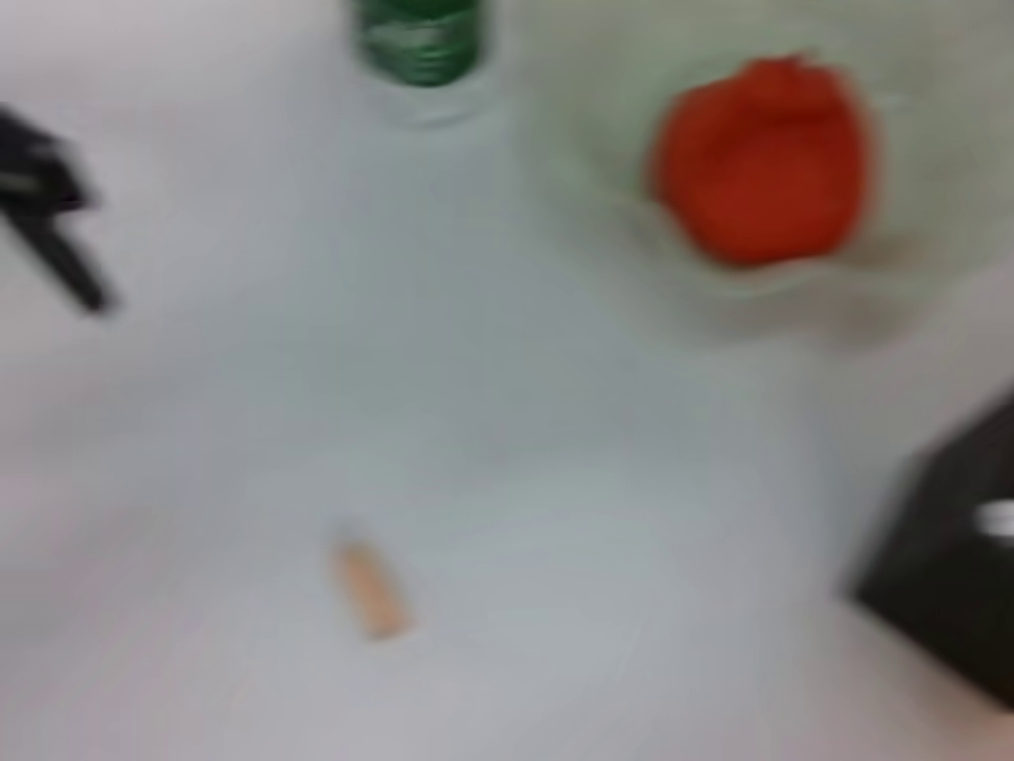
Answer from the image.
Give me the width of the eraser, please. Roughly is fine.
17 mm
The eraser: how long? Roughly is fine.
38 mm
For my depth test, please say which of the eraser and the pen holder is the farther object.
the eraser
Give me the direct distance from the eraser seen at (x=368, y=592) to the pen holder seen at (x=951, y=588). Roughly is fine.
195 mm
